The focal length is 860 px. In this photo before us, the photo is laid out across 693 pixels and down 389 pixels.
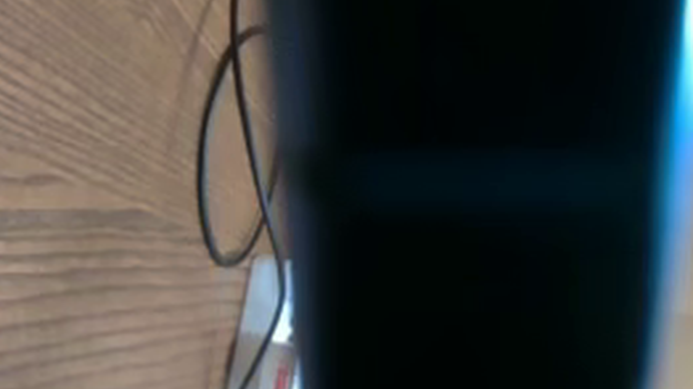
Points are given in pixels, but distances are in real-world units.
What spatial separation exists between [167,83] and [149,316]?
12.1cm

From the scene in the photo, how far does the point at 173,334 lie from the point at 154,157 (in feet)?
0.378

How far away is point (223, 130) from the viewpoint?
0.525 meters

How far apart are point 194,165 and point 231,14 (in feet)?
0.294

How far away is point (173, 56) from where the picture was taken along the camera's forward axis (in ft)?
1.438

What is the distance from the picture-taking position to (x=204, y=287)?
536 mm

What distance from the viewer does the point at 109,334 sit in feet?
1.400

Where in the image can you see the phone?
(490, 88)

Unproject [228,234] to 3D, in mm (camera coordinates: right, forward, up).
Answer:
(-72, 561, -23)

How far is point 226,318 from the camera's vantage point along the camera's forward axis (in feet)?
1.918

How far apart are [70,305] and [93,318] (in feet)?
0.082

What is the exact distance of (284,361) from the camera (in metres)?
0.604

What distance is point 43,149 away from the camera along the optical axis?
0.343 metres

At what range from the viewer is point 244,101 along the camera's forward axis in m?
0.550

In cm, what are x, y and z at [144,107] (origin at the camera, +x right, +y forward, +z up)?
(-9.4, 42.0, 4.2)
